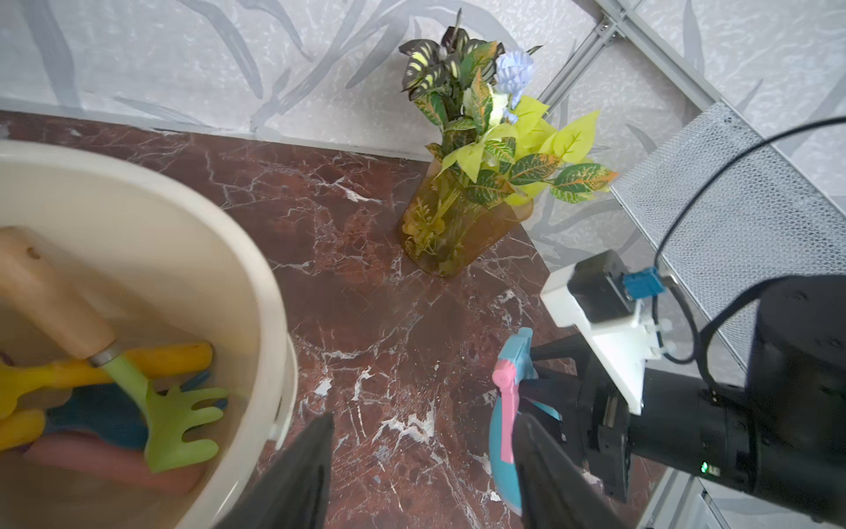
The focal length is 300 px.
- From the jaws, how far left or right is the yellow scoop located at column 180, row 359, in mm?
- Left by 203 mm
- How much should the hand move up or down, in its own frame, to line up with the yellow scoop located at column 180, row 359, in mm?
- Down by 93 mm
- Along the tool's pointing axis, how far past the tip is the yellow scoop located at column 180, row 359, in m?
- 0.127 m
